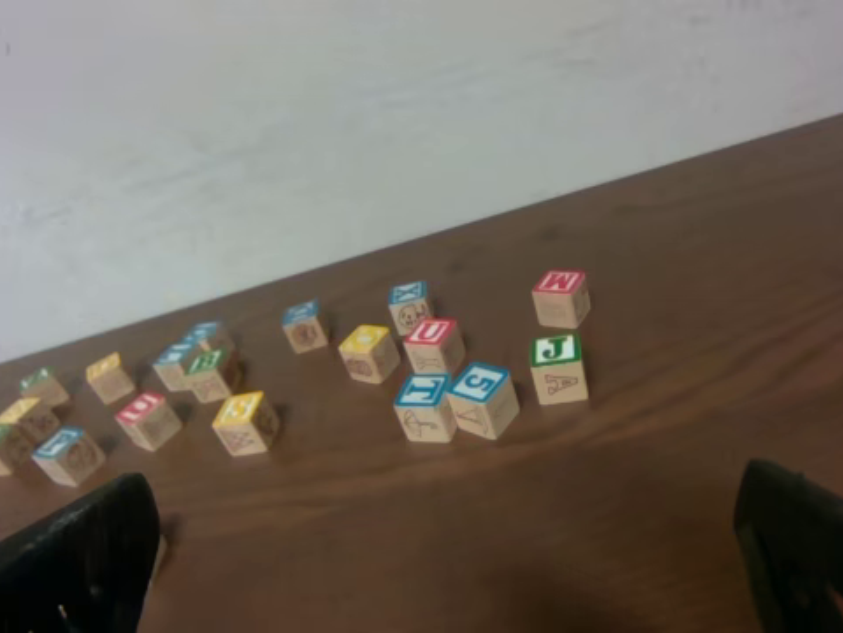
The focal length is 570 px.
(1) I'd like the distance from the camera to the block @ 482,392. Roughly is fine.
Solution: 0.33 m.
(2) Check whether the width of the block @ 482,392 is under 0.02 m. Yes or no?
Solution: No.
